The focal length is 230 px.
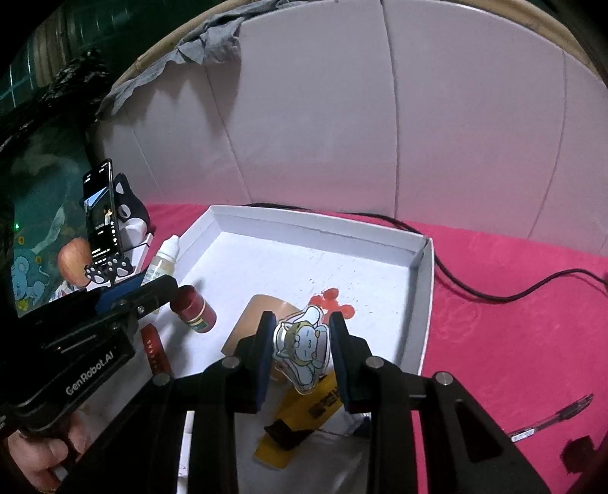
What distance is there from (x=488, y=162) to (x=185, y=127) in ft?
1.202

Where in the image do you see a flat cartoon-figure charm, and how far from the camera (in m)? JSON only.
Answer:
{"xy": [303, 350], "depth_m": 0.106}

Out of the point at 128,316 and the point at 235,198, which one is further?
the point at 235,198

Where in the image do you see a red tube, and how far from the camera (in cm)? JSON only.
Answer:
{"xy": [156, 348], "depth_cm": 18.0}

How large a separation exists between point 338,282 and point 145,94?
0.369 m

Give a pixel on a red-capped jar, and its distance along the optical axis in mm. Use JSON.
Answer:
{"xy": [194, 306], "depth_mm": 178}

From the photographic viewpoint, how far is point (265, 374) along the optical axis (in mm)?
83

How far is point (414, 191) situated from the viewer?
22.7cm

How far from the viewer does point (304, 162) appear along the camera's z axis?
0.250m

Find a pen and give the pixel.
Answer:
(551, 418)

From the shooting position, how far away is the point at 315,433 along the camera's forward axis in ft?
0.421

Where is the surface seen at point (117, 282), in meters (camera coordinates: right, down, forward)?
(-0.272, 0.038, 0.263)

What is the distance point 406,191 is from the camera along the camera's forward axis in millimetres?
231

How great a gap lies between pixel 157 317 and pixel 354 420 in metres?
0.222

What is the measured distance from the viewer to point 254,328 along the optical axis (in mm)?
143

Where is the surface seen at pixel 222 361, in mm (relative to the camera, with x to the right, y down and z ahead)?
(-30, 39, 78)

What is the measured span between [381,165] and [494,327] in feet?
0.634

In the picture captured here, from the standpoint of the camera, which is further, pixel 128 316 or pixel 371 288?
pixel 371 288

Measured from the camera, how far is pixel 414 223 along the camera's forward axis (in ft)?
0.828

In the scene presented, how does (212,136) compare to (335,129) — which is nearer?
(335,129)

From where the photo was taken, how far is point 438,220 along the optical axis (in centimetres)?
23.9

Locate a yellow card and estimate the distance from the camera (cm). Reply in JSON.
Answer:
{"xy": [300, 422], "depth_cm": 11.5}
